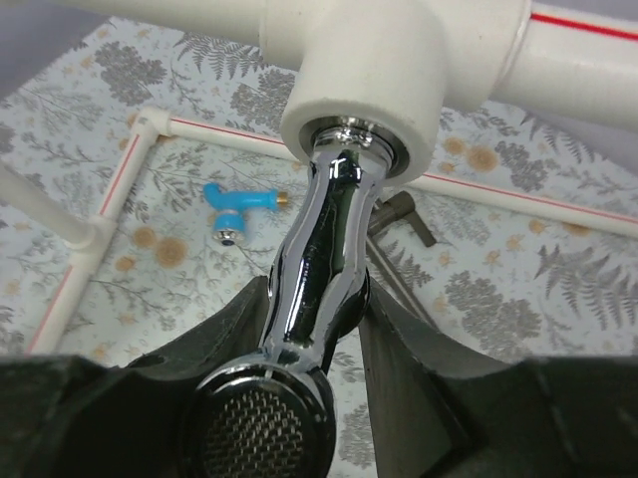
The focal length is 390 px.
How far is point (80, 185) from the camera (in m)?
0.507
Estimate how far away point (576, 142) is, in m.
0.553
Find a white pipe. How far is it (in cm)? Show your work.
Pixel: (18, 191)
Edge pixels: (33, 220), (48, 196)
Apparent span = √((48 − 33)² + (220 − 196)²) = 28 px
Real span ≈ 2.6 cm
Depth = focal length × real span / apparent span = 390 × 2.6 / 28 = 36.2 cm
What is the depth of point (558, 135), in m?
0.556
